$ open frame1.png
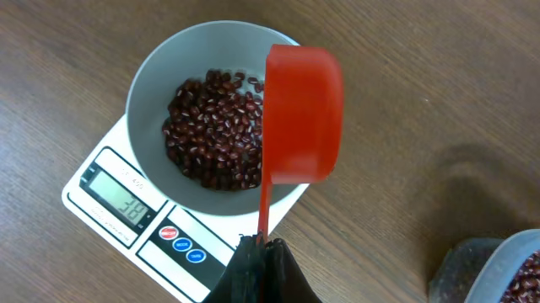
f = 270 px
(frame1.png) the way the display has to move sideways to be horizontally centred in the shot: right.
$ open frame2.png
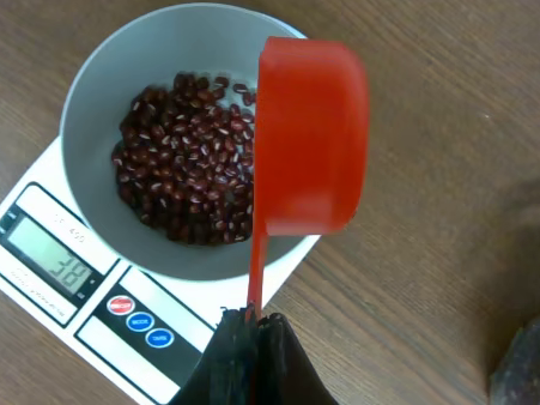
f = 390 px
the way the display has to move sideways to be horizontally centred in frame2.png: right.
